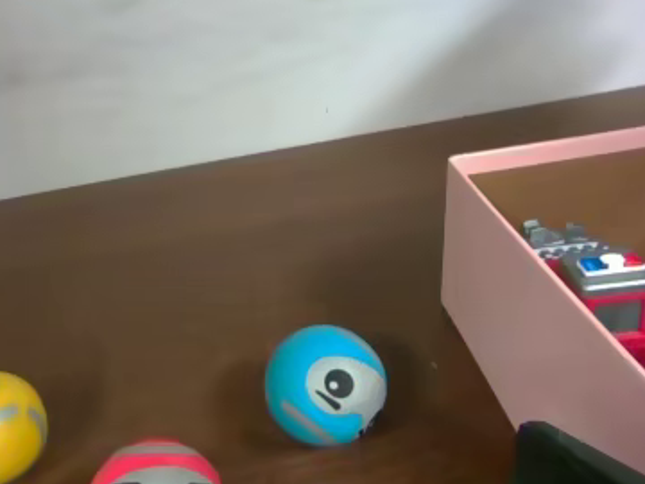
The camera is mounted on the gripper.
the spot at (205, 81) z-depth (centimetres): 56.4
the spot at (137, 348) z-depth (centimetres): 36.7
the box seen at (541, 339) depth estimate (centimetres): 26.4
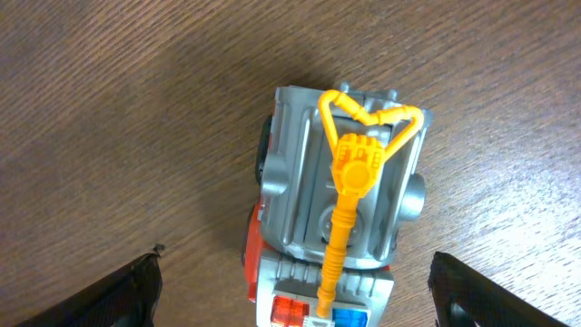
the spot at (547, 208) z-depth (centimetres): 14.6
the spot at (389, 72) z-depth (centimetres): 13.8
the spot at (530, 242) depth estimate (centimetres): 15.0
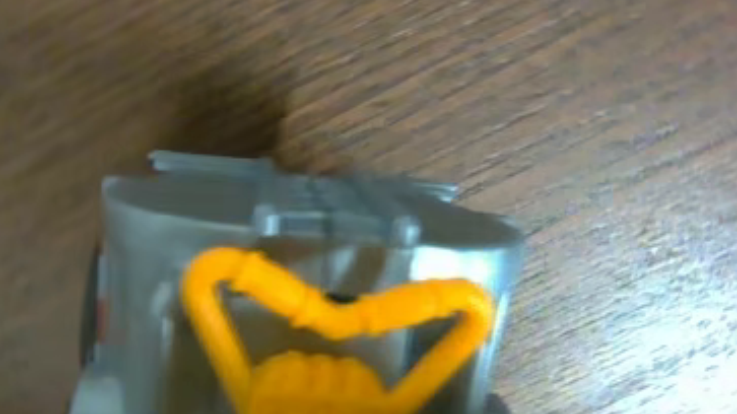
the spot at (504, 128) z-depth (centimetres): 13.0
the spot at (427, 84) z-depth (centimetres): 12.6
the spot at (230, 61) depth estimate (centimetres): 11.9
